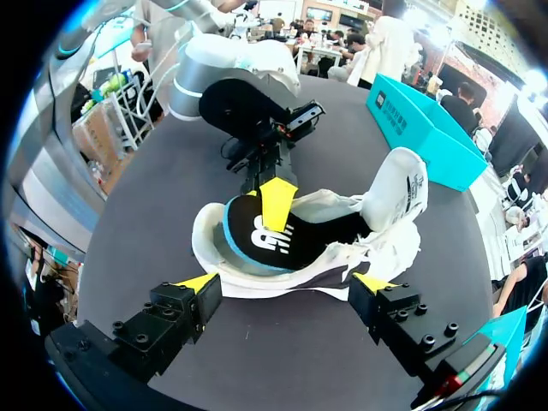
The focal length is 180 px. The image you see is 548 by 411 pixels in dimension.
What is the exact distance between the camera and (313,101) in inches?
5.45

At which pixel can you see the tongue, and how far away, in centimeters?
[412, 184], 10.4 centimeters

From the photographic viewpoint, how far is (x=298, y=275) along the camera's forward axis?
0.13 m

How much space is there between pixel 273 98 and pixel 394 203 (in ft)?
0.48

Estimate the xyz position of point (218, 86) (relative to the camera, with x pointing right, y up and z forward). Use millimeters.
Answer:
(-60, 111, 125)

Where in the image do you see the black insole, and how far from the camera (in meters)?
[260, 236], 0.133 meters

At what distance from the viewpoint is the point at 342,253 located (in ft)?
0.42

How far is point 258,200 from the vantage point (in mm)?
141

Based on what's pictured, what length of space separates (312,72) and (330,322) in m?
2.82

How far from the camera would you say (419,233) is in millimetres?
270

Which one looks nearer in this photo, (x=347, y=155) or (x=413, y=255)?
(x=413, y=255)

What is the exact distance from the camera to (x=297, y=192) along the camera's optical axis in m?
0.29

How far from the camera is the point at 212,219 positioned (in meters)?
0.13

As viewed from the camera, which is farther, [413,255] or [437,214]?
[437,214]

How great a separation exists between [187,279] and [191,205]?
4.52 inches

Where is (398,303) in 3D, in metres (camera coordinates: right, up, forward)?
(0.050, -0.041, 0.061)

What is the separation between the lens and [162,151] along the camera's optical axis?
12.40 inches

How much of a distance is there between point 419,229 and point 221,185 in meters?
0.37

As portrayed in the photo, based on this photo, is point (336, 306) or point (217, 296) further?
point (336, 306)
